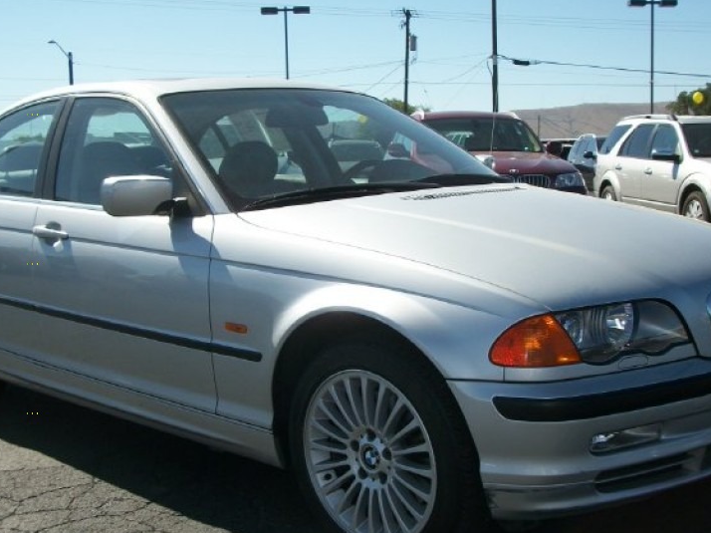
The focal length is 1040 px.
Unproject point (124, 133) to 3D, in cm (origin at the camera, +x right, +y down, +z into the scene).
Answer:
(-99, -57, 450)

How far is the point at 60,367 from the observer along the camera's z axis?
4.58 meters

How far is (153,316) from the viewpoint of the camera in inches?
158

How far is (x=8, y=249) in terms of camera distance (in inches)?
189

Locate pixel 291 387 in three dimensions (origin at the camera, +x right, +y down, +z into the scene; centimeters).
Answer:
(-23, 42, 365)

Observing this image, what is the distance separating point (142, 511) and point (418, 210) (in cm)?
158

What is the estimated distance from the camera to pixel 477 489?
3.13 metres

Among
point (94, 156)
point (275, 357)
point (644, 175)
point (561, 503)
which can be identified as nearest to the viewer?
point (561, 503)

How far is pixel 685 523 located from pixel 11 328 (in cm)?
306

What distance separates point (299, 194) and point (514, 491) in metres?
1.53

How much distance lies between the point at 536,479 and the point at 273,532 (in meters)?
1.17

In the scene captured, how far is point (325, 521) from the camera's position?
3555 millimetres

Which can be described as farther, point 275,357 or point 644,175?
point 644,175

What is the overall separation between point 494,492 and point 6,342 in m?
2.78

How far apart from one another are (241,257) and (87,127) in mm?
1439

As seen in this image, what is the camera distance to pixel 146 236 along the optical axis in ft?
13.3

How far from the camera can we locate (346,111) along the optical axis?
189 inches

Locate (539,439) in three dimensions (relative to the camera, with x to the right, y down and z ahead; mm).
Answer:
(525, 495, 2981)

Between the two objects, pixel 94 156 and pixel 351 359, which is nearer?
pixel 351 359

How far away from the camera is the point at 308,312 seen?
3.43 meters

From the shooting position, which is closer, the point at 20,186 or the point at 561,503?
the point at 561,503

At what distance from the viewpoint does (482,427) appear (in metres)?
3.04

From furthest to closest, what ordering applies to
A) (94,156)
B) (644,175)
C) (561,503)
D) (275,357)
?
(644,175), (94,156), (275,357), (561,503)
